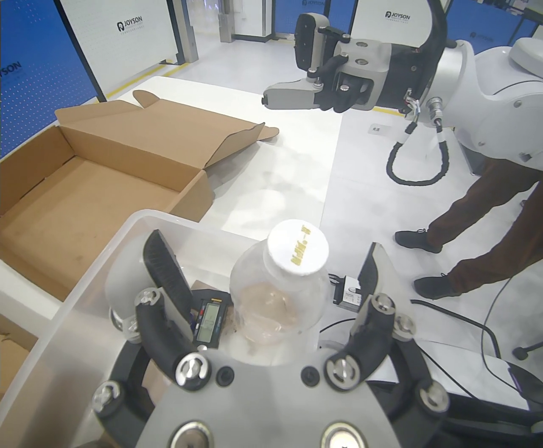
In this picture, how far from the camera is the digital caliper seen at (209, 317)?
Options: 46.6 centimetres | 22.8 centimetres | 195.9 centimetres | 95.6 centimetres
Answer:
22.8 centimetres
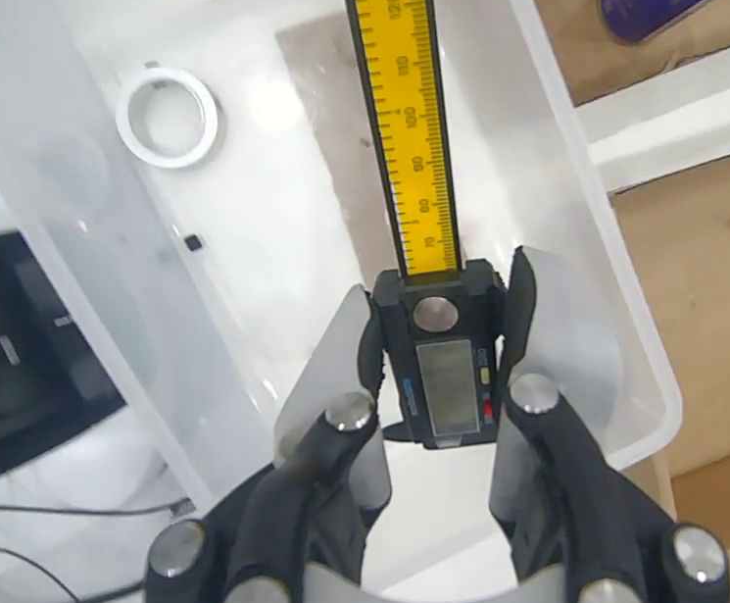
In this picture, how far from the camera is the spot at (678, 505)?
Options: 27.0 centimetres | 15.0 centimetres
Answer:
27.0 centimetres
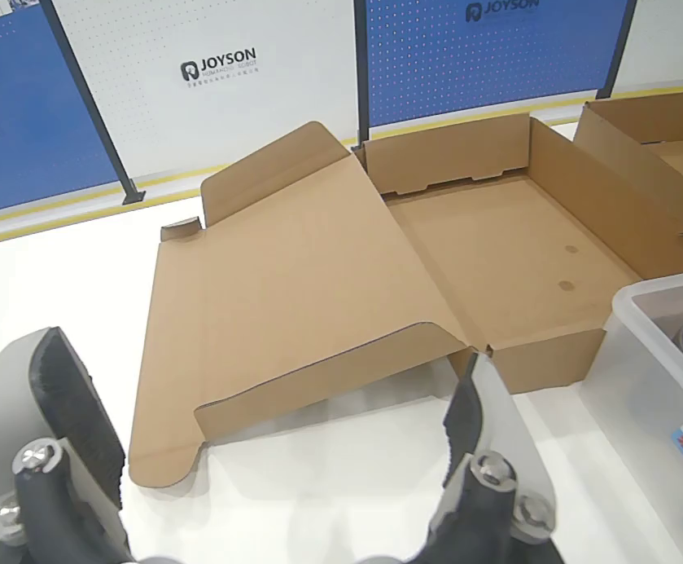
In this picture, how far from the camera is the bin seen at (642, 416)?
Options: 47.1 centimetres | 25.1 centimetres
Answer:
25.1 centimetres
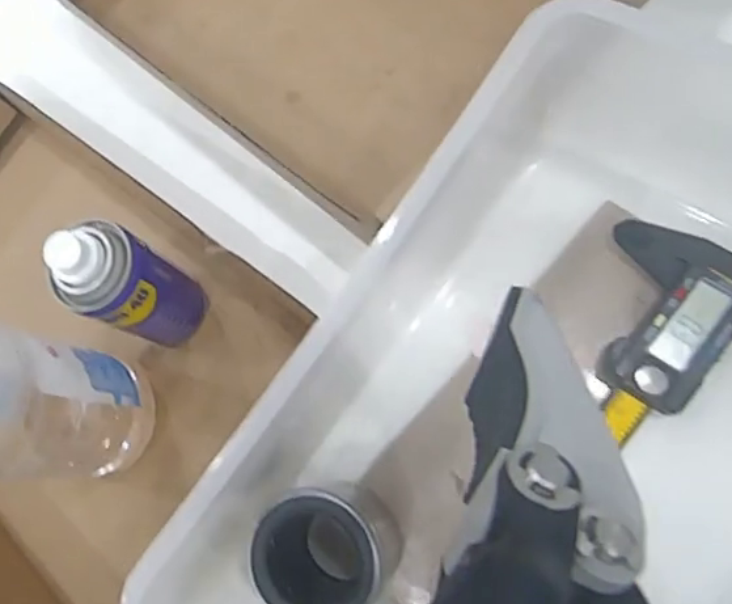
In this picture, how far from the camera is the spot at (710, 325)?
Options: 5.7 centimetres | 9.9 centimetres | 17.3 centimetres | 30.0 centimetres
Answer:
30.0 centimetres
